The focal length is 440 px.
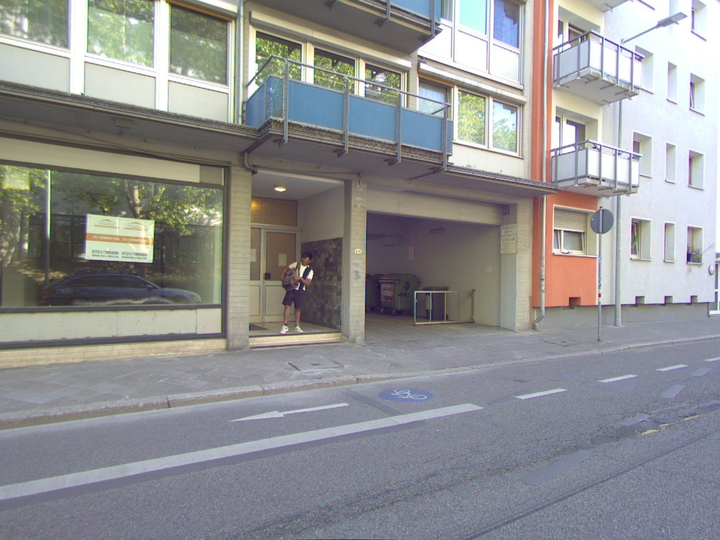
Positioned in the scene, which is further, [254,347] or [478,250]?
[478,250]

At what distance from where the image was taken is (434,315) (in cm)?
1436

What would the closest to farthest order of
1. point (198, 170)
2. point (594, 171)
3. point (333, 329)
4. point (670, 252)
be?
point (198, 170), point (333, 329), point (594, 171), point (670, 252)

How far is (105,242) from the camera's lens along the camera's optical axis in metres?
7.20

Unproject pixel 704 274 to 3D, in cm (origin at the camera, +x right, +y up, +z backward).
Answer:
(1350, -18, -1778)

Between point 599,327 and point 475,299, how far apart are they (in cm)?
344

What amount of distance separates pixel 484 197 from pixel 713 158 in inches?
512

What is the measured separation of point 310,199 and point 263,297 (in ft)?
8.62

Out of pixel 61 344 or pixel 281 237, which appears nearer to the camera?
pixel 61 344

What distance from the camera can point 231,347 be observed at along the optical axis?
319 inches

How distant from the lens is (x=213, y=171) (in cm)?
805

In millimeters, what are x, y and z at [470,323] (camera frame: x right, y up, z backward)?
(3105, -1451, -12535)

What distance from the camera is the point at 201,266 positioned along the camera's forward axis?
30.1ft

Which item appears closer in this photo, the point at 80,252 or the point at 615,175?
the point at 80,252

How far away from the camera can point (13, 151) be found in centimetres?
648

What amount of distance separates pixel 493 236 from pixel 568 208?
8.89 ft

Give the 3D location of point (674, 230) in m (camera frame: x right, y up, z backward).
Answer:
(11.54, 1.40, -16.58)

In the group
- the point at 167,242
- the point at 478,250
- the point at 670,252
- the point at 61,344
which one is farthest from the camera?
the point at 670,252

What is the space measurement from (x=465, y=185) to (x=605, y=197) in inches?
232

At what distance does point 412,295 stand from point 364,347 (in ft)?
23.5

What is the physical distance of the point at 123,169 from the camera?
23.8 feet

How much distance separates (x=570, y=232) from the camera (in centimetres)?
1441

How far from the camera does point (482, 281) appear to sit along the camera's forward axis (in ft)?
43.9
